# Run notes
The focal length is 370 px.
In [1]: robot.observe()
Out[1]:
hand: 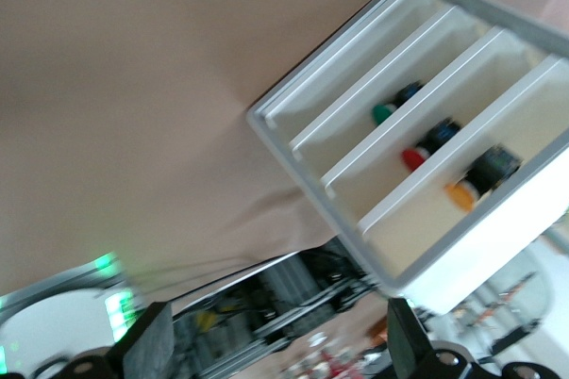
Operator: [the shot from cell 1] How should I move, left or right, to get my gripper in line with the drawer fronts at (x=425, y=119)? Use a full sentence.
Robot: To grasp the drawer fronts at (x=425, y=119), the jaws have to slide right.
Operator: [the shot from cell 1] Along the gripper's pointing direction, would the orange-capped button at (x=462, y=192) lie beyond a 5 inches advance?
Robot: Yes
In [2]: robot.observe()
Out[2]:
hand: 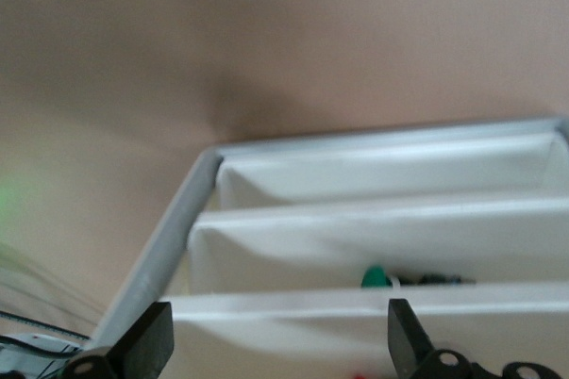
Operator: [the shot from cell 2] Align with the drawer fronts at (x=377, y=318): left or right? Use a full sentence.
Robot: For alignment with the drawer fronts at (x=377, y=318), the direction of travel is right.
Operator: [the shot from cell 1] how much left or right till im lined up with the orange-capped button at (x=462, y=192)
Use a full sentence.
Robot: The left/right displacement of the orange-capped button at (x=462, y=192) relative to the tool tip is 7.2 inches right.
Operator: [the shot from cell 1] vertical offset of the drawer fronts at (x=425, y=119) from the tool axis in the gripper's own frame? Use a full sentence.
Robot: The TCP, moving up or down in the tool frame to center on the drawer fronts at (x=425, y=119), needs to go 3.8 inches up.
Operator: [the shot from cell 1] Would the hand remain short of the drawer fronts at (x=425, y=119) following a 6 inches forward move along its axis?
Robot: Yes
